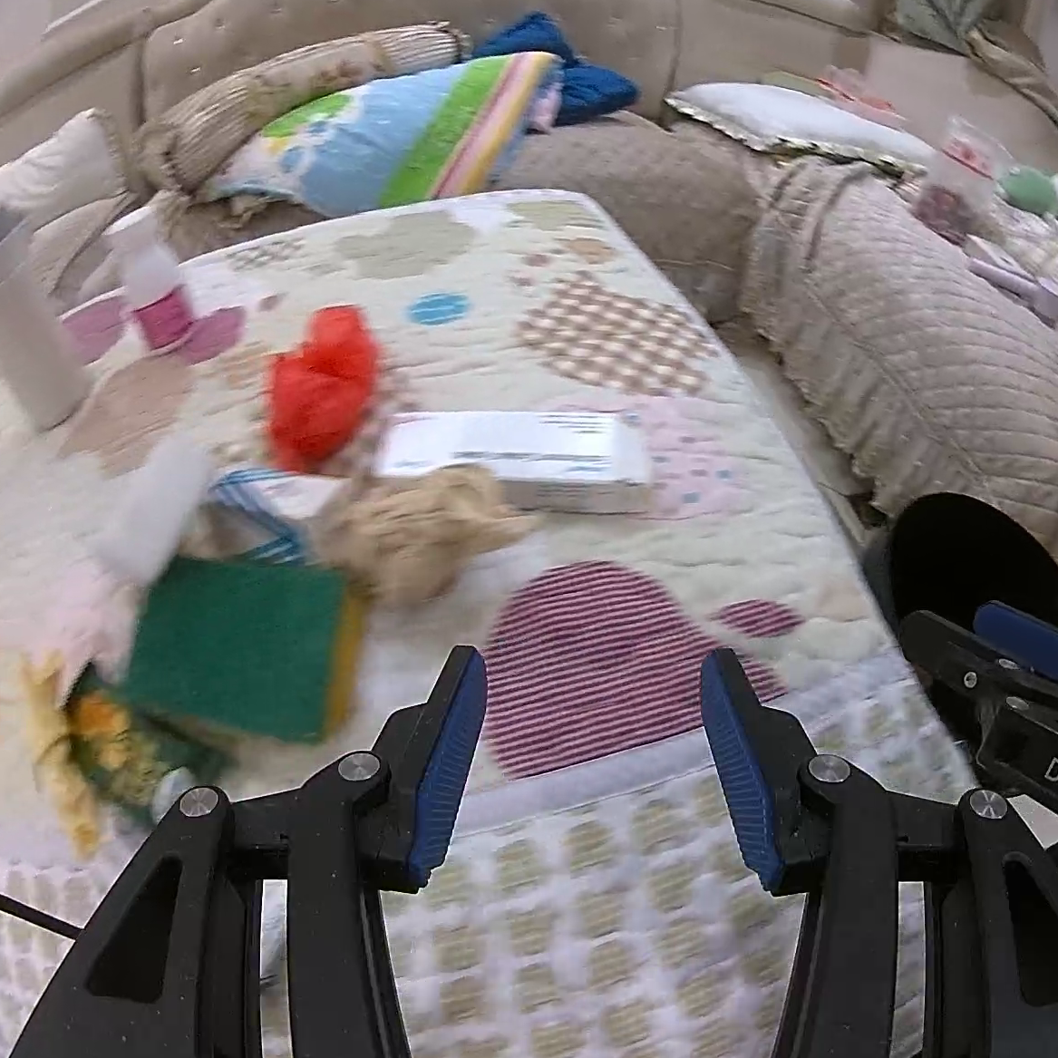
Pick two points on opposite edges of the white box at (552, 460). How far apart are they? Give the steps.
True size ≈ 12.8 cm
Edges: (375, 452), (652, 466)
Apparent size = √((652 - 375)² + (466 - 452)²) = 277 px
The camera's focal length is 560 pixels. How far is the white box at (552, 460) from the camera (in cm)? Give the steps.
Distance = focal length × true size / apparent size = 560 × 12.8 / 277 = 25.9 cm
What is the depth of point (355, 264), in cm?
37.7
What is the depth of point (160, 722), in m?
0.165
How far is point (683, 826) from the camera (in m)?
0.181
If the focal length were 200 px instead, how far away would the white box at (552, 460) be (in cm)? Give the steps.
Distance = focal length × true size / apparent size = 200 × 12.8 / 277 = 9.2 cm
